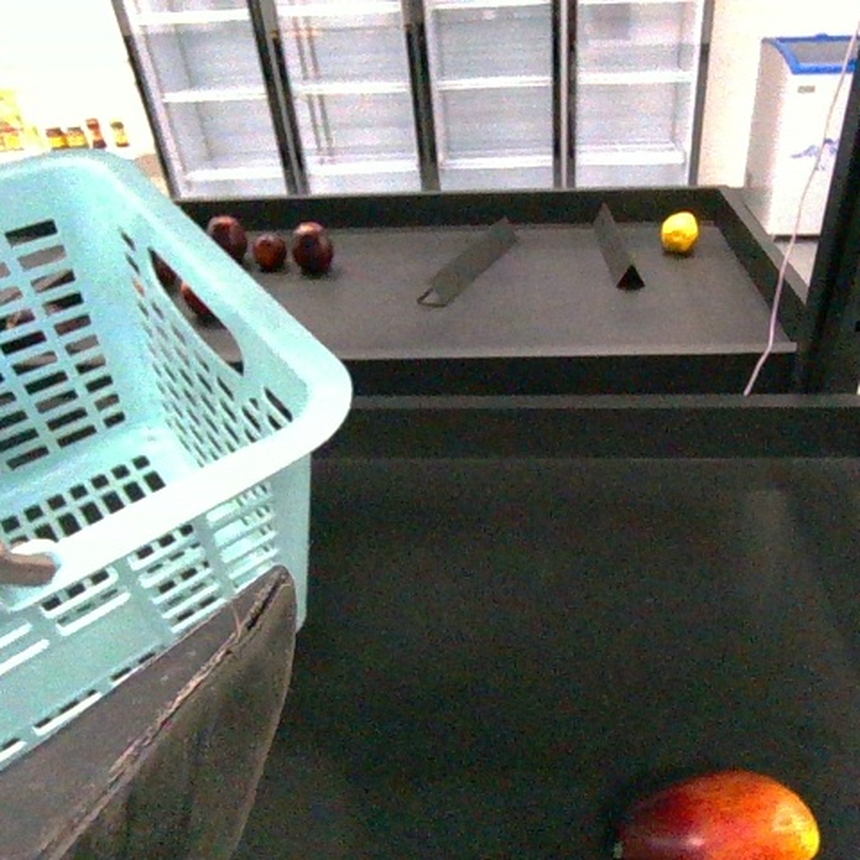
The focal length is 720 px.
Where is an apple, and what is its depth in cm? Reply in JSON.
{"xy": [310, 242], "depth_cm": 121.4}
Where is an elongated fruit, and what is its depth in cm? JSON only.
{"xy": [733, 814], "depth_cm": 41.9}
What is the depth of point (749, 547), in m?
0.686
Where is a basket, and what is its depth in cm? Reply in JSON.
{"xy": [111, 439], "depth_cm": 50.5}
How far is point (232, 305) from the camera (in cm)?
31.5
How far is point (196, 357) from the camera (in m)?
0.377
